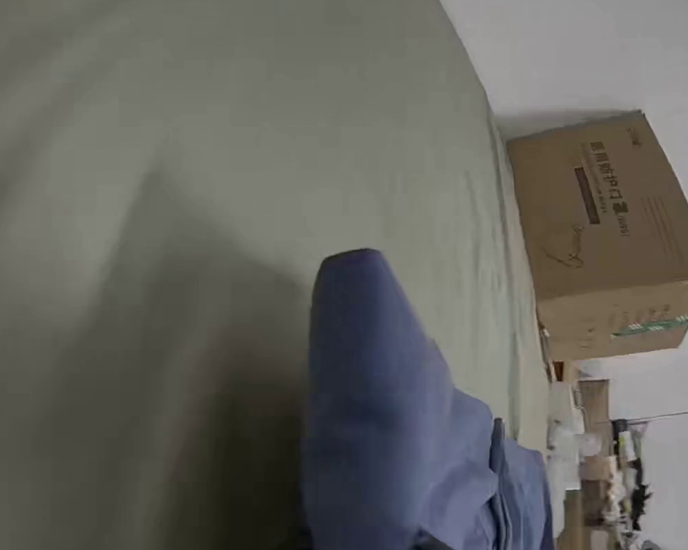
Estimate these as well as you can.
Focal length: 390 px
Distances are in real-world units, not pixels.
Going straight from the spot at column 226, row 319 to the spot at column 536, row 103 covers 125.5 cm.
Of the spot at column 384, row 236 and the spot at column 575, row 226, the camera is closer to the spot at column 384, row 236.
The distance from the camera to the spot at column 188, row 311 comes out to 11.4 cm.
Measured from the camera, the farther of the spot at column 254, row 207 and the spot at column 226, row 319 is the spot at column 254, row 207.
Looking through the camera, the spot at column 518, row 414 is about 51.8 cm away.
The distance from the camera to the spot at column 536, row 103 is 106.6 cm.
